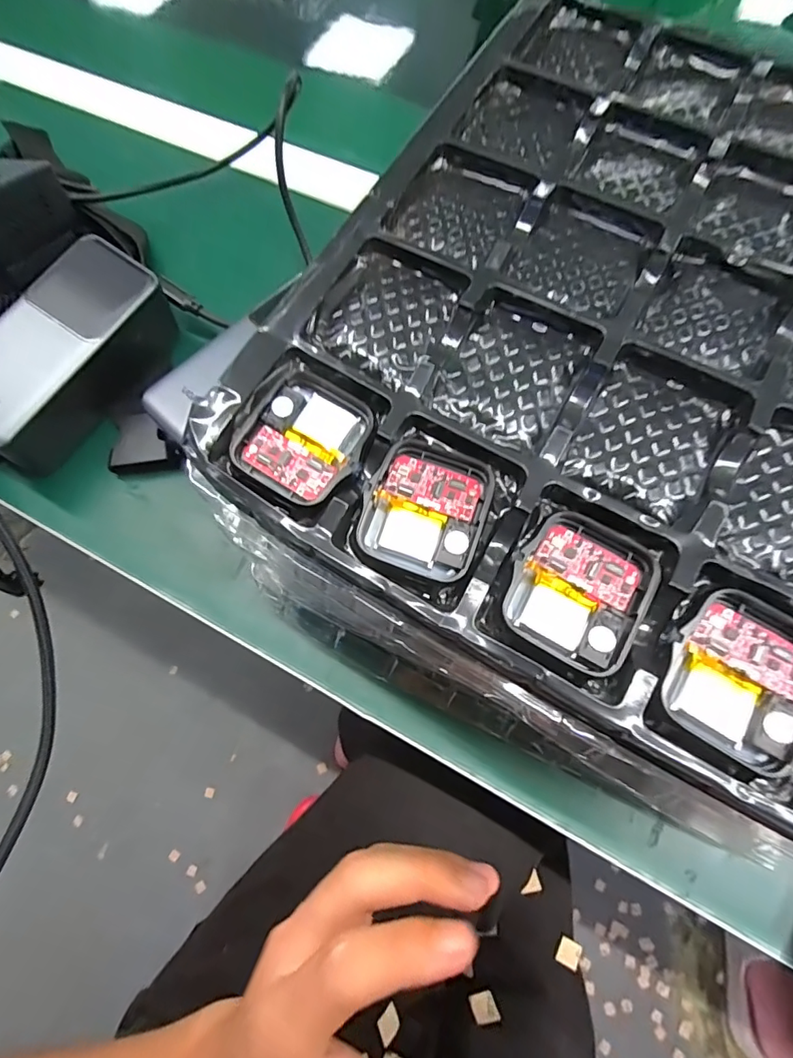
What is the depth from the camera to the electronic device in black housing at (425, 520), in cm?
15.9
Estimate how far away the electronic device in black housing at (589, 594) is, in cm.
14.9
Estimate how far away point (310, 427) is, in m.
0.164
